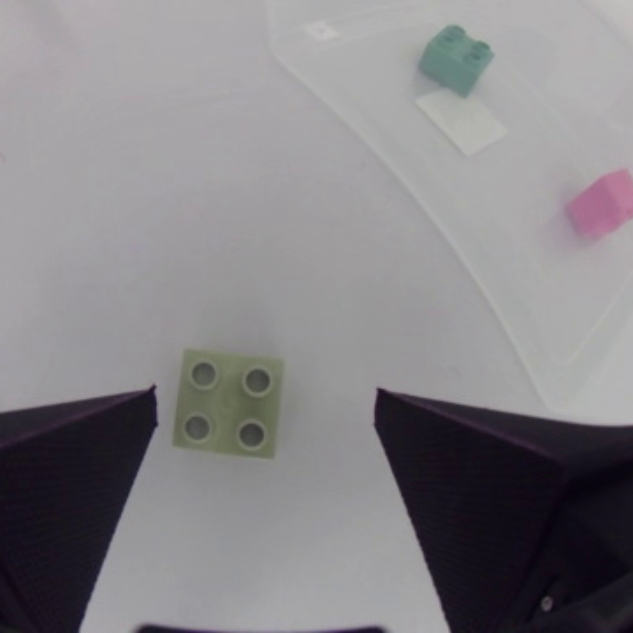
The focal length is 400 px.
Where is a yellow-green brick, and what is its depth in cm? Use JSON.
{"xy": [231, 403], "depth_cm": 11.4}
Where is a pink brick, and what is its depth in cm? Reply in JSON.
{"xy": [603, 204], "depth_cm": 13.5}
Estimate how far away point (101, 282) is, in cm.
14.5
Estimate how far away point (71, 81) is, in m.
0.176
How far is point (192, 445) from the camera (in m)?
0.111
